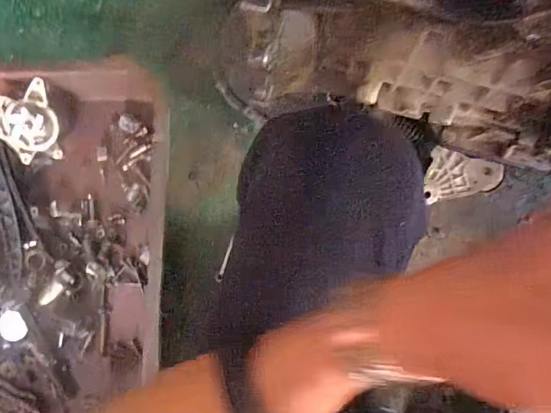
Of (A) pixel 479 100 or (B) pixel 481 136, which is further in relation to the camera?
(B) pixel 481 136

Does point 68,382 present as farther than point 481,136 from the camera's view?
Yes

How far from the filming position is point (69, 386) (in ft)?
2.12

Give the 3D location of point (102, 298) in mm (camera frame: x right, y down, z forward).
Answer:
(-285, 151, 650)

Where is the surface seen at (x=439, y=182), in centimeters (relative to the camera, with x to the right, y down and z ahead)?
(24.1, -3.4, 62.9)

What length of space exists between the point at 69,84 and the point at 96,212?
207mm

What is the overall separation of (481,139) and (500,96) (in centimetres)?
12.7

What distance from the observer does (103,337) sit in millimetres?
649

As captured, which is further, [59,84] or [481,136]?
[59,84]

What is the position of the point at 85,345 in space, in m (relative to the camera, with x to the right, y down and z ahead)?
(-0.312, 0.229, 0.645)

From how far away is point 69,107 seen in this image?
64.3 cm

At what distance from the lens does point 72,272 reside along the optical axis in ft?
2.09

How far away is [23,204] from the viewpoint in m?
0.65

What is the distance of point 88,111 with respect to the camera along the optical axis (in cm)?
65.7

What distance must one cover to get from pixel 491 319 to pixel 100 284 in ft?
2.04

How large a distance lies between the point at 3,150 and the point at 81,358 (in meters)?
0.36

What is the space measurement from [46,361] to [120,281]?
0.572 feet

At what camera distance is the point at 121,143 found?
0.66 meters

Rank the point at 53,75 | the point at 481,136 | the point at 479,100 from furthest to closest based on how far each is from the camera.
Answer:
1. the point at 53,75
2. the point at 481,136
3. the point at 479,100

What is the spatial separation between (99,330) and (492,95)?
0.63 meters

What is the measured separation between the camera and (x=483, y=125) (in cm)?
49.6

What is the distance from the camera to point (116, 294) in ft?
2.14

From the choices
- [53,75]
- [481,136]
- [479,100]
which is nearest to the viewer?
[479,100]
